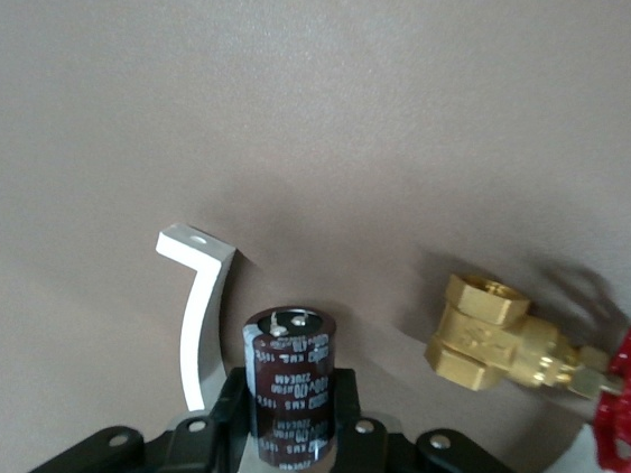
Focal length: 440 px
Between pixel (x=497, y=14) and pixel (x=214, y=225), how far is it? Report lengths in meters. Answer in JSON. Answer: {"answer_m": 0.128}
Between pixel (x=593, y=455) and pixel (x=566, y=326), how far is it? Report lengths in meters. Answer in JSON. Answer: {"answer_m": 0.045}
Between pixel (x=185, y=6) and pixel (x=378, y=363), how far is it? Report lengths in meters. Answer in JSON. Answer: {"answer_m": 0.158}
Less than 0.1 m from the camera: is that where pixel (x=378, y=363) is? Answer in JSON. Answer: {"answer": false}
